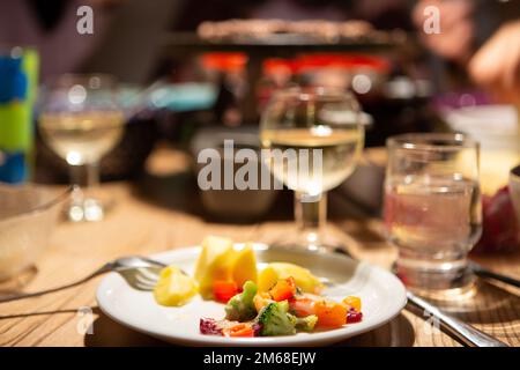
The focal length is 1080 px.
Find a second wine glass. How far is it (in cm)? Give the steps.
Position in the image: (312, 150)
Edges: (309, 249), (313, 88)
Span in pixels = sqrt((313 - 309)**2 + (249 - 88)**2) = 161 px
Actual span ~ 15.0 cm
Distance = focal length * actual span / span in pixels = 1080 * 15.0 / 161 = 100.6 cm
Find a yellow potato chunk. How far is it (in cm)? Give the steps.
Position in the image: (286, 273)
Edges: (259, 274), (321, 283)
Span in pixels = sqrt((321 - 259)**2 + (283 - 274)**2) = 63 px
Actual span ~ 4.7 cm
Distance = focal length * actual span / span in pixels = 1080 * 4.7 / 63 = 80.6 cm
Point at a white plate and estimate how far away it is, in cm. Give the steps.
Position in the image: (190, 316)
Edges: (99, 306), (405, 290)
Span in pixels = sqrt((405 - 99)**2 + (306 - 290)**2) = 306 px
Actual span ~ 22.3 cm
Distance = focal length * actual span / span in pixels = 1080 * 22.3 / 306 = 78.7 cm
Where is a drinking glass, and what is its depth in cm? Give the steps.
Position in the image: (433, 209)
Edges: (430, 134), (438, 297)
Span in pixels = sqrt((438 - 430)**2 + (297 - 134)**2) = 163 px
Actual span ~ 13.4 cm
Distance = focal length * actual span / span in pixels = 1080 * 13.4 / 163 = 88.8 cm
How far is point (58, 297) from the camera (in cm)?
86.5
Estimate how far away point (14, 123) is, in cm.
121.6
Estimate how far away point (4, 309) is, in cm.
83.3
